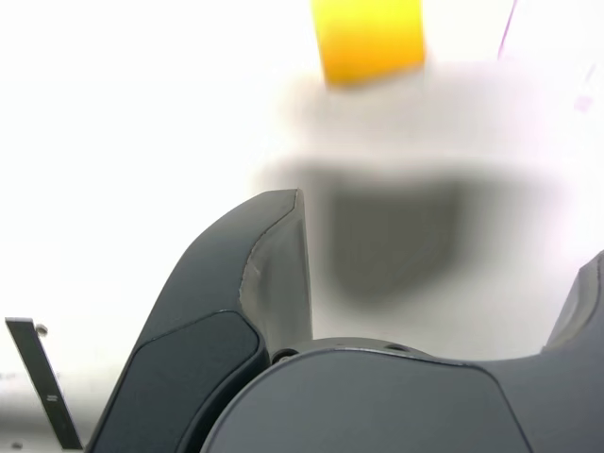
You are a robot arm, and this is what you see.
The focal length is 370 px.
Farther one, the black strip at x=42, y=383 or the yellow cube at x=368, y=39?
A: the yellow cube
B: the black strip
B

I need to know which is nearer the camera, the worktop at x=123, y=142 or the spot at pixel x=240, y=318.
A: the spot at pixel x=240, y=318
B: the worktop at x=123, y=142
A

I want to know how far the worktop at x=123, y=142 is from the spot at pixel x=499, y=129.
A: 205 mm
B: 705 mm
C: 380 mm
A

